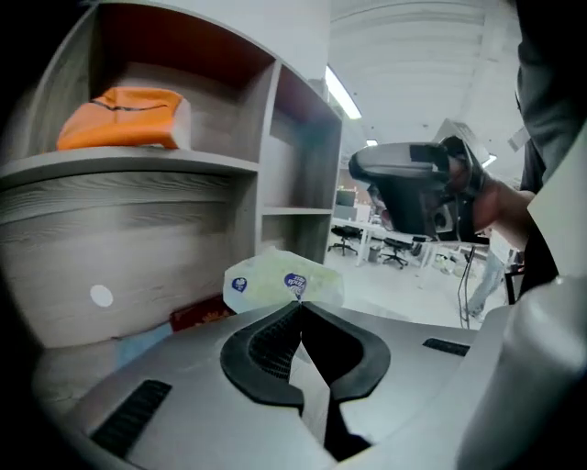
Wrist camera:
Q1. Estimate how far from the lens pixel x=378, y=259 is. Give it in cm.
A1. 269.0 cm

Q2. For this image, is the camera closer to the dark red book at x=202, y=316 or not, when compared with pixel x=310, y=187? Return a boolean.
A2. true

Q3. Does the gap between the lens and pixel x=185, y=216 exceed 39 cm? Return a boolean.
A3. false

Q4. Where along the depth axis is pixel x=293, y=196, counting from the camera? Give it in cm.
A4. 44.2 cm

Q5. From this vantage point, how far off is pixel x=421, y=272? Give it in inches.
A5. 85.6 in

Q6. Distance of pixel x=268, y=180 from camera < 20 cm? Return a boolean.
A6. false

